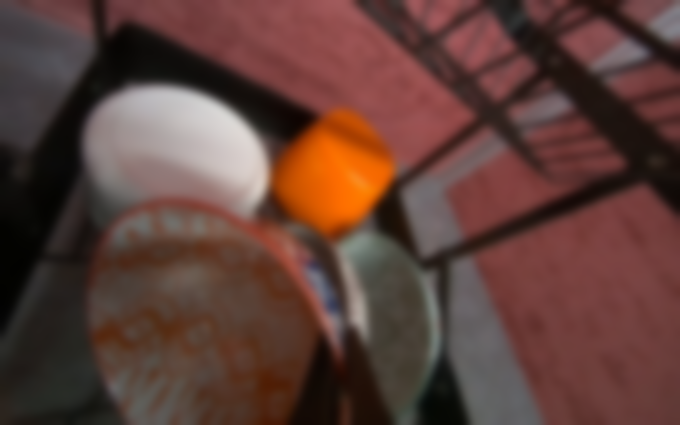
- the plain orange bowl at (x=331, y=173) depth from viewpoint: 8.1 inches.
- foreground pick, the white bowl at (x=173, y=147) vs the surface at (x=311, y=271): The surface at (x=311, y=271).
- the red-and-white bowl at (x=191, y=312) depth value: 5.2 inches.
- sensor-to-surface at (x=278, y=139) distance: 11.0 inches.
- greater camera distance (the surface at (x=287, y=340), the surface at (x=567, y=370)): The surface at (x=567, y=370).
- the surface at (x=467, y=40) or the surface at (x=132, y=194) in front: The surface at (x=132, y=194).
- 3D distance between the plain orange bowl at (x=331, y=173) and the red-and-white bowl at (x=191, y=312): 5.3 inches.
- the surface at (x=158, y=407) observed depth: 4.5 inches.
